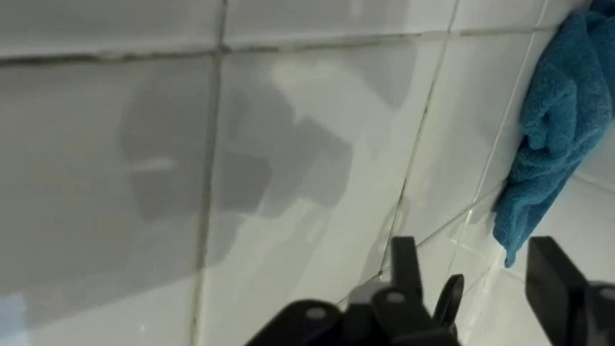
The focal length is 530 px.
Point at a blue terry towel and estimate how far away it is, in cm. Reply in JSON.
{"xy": [582, 78], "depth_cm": 33.5}
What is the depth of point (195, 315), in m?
0.140
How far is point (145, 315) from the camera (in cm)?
12.3
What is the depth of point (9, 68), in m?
0.076
